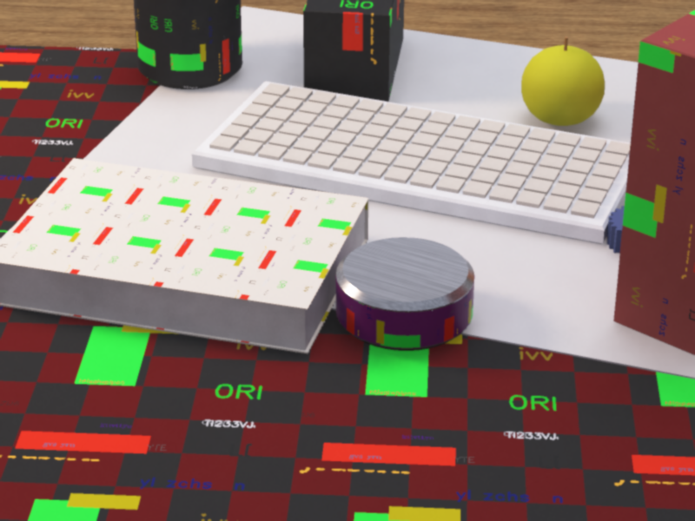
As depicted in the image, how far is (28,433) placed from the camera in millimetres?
1002

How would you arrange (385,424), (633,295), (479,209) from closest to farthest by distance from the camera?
(385,424)
(633,295)
(479,209)

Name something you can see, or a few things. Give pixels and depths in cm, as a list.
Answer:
- can [405,293]: 106.3 cm
- box [353,46]: 134.8 cm

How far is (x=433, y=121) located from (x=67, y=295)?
337 millimetres

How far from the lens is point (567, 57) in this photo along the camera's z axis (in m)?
1.307

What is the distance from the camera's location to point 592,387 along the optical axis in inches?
41.07

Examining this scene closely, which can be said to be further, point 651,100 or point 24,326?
point 24,326

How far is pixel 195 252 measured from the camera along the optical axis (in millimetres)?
1111

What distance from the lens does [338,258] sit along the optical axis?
1.122 meters

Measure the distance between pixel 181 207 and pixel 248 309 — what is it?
4.80 inches

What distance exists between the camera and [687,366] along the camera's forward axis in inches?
41.77

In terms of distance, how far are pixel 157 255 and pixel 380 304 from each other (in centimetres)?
14.9

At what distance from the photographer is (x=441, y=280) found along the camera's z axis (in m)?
1.077

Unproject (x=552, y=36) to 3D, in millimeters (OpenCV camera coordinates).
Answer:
(354, -387, 3063)

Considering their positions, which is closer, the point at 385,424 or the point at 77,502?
the point at 77,502

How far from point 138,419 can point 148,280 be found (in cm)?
10.3

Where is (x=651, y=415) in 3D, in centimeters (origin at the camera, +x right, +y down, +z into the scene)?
(17.4, 8.9, 101.9)

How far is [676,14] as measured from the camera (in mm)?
3147
